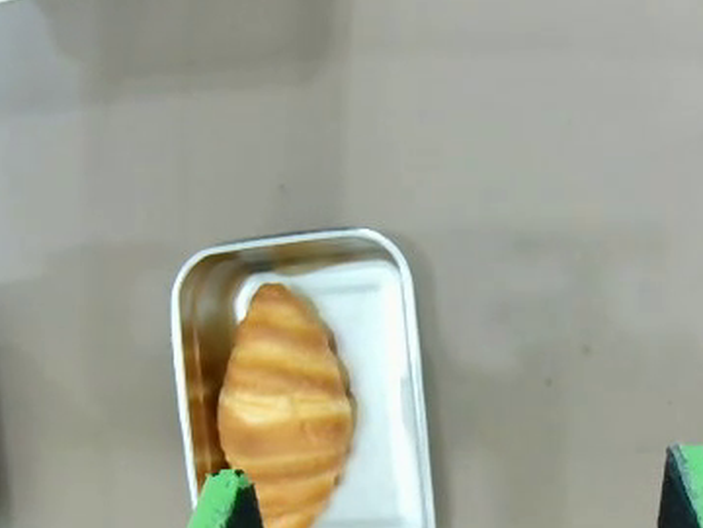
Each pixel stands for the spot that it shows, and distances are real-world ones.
The segment joining point (649, 333) and point (98, 351) has a length of thirty-three centimetres.
The segment joining point (299, 470) and point (670, 403) has a length of twenty centimetres.
The segment joining point (629, 282) and point (88, 155) has a length of thirty-five centimetres.
